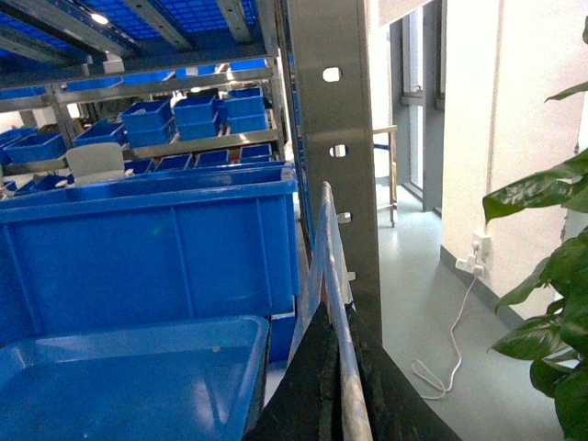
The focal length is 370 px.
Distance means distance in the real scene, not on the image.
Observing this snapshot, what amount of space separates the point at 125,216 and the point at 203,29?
24.68 inches

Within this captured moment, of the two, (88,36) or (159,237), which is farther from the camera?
(88,36)

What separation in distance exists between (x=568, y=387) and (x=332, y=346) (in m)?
1.060

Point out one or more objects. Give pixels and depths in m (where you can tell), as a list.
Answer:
- plant (551,276): 0.859 m
- cable (457,362)
- thin pale sheet (329,229): 0.127 m
- steel post (327,110): 0.251 m

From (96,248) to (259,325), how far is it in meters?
0.214

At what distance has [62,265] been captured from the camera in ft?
1.441

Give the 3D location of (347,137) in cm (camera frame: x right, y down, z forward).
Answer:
(3.2, -6.3, 25.5)

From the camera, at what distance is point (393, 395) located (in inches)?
2.65

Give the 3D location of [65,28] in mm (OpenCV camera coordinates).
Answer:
(-450, -384, 701)

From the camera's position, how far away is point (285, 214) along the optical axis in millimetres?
445

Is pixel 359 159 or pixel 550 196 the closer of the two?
pixel 359 159

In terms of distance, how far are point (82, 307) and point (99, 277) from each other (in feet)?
0.155

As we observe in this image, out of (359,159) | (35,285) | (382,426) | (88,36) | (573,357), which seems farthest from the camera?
(573,357)

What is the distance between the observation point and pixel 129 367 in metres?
0.418

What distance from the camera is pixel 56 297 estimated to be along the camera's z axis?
45.0 cm

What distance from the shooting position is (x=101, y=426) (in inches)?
13.54

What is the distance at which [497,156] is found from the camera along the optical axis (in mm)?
1429

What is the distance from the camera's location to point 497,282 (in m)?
1.644
